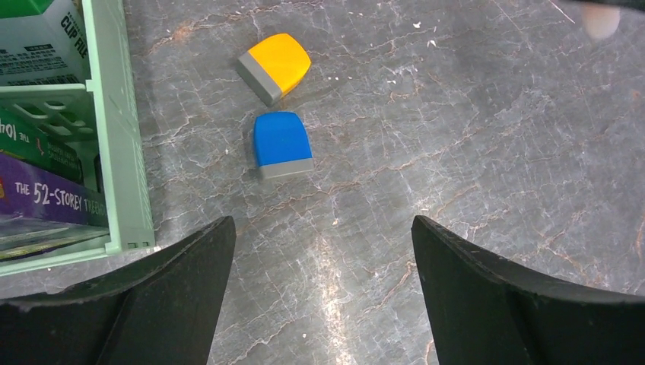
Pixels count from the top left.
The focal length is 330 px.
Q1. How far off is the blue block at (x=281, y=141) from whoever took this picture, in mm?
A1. 255 millimeters

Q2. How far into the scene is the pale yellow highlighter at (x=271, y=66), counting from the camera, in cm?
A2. 26.2 centimeters

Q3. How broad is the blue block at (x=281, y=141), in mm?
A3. 42 millimeters

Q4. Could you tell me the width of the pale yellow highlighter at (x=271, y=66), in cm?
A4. 5.5 centimeters

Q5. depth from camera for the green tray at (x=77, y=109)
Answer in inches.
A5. 7.1 inches

